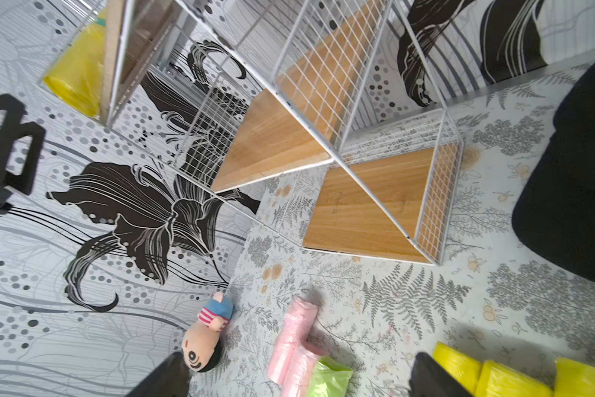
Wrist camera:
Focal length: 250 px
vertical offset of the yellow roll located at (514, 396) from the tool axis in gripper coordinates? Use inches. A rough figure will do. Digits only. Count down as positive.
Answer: 5
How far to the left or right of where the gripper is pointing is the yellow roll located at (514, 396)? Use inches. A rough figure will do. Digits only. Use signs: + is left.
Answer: -7
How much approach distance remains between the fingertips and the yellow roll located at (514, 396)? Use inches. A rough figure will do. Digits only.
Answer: 3
